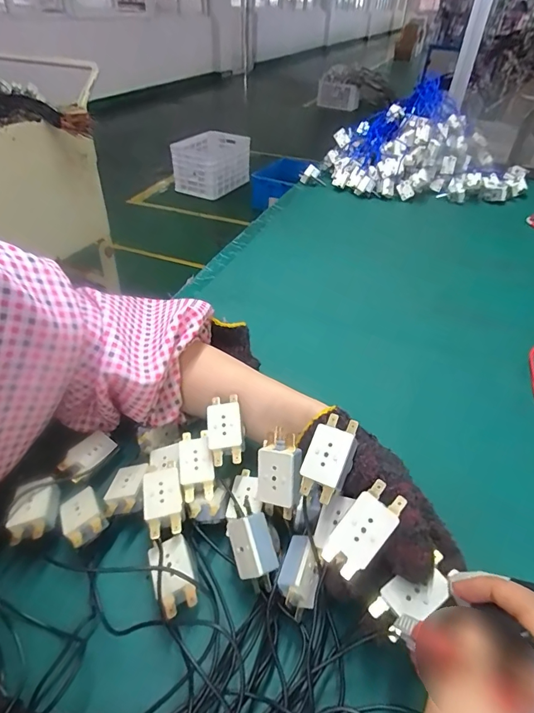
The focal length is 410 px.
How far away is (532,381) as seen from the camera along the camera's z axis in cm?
48.4

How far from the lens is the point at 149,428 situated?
368 millimetres

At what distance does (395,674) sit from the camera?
0.26 meters

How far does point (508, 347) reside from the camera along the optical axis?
1.764ft

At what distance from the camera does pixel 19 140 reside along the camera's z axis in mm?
1174

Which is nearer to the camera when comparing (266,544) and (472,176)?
(266,544)

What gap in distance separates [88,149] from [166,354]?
1365 mm

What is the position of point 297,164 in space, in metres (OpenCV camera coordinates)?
(0.197, -1.224, 2.610)

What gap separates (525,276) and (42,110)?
1.33 metres

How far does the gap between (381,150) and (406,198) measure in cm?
16.9

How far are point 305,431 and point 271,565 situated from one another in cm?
10.1

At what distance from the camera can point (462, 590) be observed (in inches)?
8.56

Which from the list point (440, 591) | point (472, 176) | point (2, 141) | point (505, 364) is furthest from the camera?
point (2, 141)

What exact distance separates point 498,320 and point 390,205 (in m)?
0.43

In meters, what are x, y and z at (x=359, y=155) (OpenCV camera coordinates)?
(0.234, -0.507, 1.034)

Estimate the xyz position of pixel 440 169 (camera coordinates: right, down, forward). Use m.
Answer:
(0.400, -0.431, 0.943)

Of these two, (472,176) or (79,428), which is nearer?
(79,428)

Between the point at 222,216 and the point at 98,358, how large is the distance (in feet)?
7.85

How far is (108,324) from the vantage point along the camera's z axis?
33.0cm

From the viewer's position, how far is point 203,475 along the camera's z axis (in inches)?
12.65

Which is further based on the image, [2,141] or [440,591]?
[2,141]

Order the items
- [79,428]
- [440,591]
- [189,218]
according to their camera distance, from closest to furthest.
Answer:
[440,591]
[79,428]
[189,218]

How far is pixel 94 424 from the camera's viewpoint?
1.263ft
